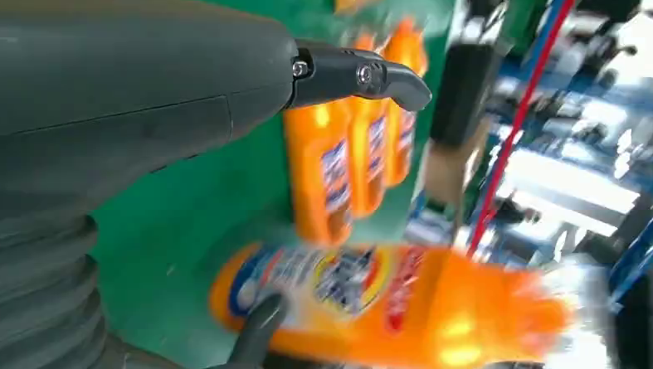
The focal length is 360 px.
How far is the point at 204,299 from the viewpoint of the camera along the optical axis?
405 millimetres

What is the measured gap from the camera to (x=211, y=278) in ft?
1.311

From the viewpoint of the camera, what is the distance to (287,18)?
345mm

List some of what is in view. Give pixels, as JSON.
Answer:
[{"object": "held bottle", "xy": [395, 307]}]

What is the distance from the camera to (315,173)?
412 mm

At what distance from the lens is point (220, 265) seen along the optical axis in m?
0.406
